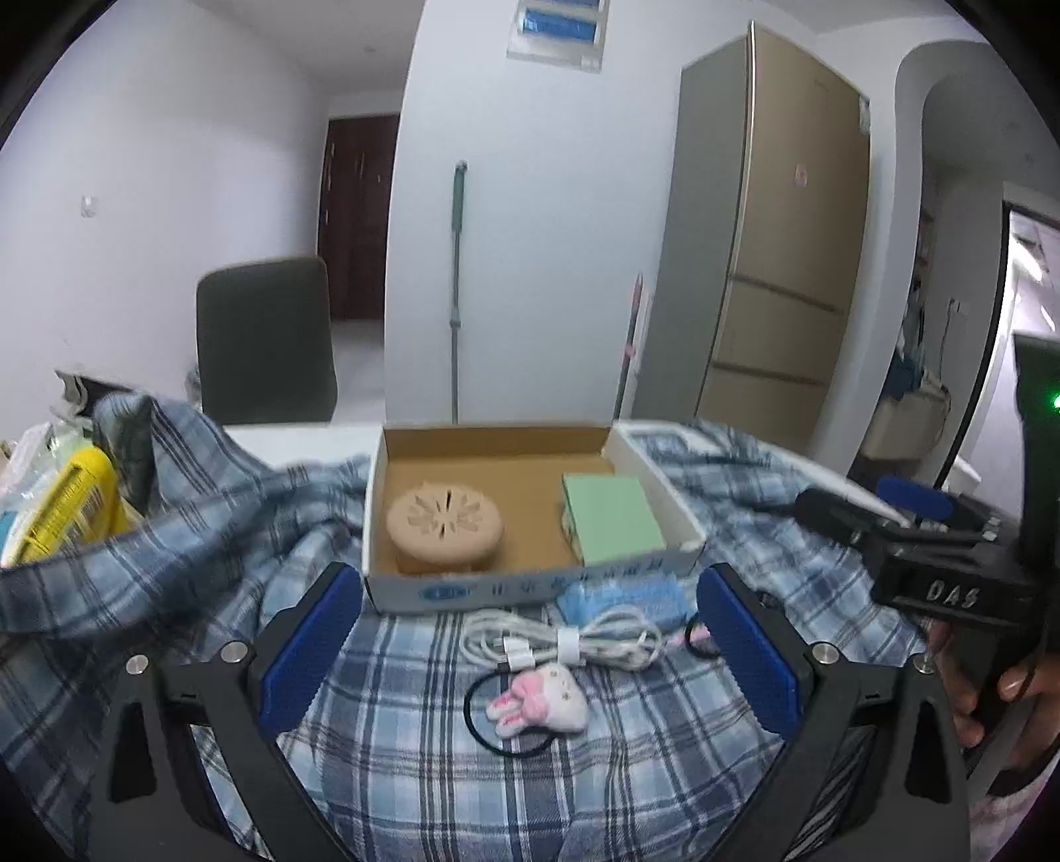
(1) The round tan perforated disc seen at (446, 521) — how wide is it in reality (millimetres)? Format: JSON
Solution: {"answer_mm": 81}
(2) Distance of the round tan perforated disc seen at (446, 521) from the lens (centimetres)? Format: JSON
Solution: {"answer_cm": 27.5}
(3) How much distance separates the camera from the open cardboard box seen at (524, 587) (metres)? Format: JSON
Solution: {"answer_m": 0.252}
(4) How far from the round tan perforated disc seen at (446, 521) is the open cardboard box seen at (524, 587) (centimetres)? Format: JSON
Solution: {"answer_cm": 7.1}
